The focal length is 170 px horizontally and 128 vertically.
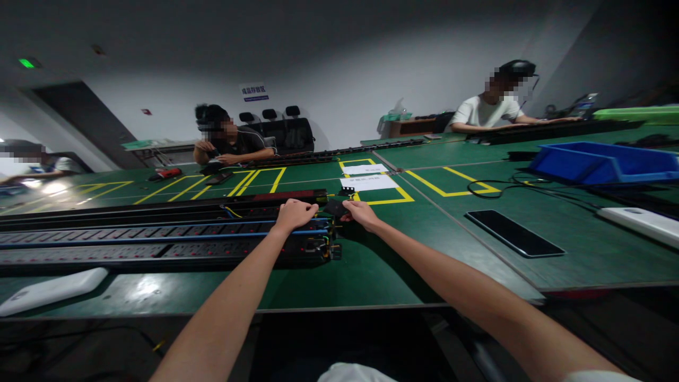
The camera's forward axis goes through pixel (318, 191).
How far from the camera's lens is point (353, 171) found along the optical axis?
82.1cm

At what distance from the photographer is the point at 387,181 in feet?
2.267

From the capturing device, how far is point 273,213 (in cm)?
51.4

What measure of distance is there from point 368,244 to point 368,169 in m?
0.545

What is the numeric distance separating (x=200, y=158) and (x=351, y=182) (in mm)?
1119

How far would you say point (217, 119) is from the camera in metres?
1.128

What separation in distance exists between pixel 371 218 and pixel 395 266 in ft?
0.444

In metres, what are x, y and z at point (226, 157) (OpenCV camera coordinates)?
(-0.609, -0.300, 1.102)

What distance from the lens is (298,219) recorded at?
41.0cm

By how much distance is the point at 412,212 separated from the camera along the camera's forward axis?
1.611 feet

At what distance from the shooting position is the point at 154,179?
1.025 m

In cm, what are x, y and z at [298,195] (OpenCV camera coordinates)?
(-6.9, 1.9, 56.8)

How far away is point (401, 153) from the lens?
1036mm

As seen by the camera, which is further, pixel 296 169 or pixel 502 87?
pixel 502 87

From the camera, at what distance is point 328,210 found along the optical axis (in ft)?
1.619

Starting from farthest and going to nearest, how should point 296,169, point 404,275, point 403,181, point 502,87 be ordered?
point 502,87 > point 296,169 > point 403,181 > point 404,275

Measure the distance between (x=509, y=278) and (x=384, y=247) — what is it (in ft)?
0.709

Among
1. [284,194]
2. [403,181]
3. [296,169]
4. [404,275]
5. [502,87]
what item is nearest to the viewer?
[404,275]

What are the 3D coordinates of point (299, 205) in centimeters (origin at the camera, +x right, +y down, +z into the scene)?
(-5.3, 5.3, 44.7)

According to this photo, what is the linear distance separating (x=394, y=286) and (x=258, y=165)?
40.01 inches

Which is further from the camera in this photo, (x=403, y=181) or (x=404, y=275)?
(x=403, y=181)

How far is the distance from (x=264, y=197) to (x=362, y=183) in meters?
0.402

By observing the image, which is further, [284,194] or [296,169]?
[296,169]
